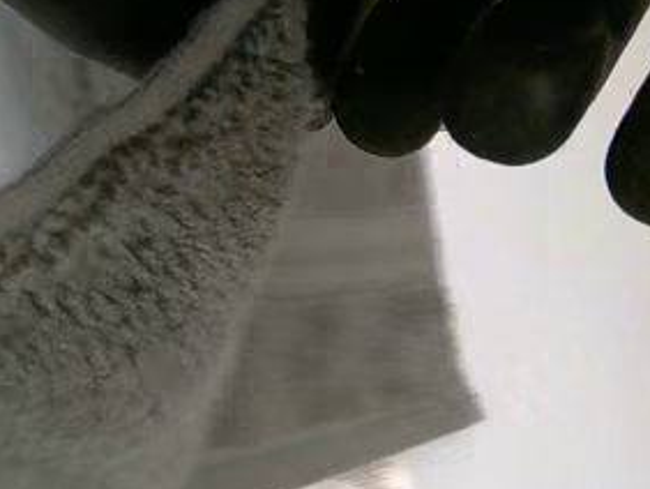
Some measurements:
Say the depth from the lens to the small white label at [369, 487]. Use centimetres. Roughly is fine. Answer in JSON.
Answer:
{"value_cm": 39}
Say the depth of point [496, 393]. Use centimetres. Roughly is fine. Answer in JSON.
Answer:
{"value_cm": 47}
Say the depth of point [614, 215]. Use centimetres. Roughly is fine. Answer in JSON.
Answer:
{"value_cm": 59}
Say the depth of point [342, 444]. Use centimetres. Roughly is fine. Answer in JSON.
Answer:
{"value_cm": 39}
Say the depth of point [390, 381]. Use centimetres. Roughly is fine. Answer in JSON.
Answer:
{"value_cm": 42}
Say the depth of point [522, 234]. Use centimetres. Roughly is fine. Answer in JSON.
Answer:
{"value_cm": 51}
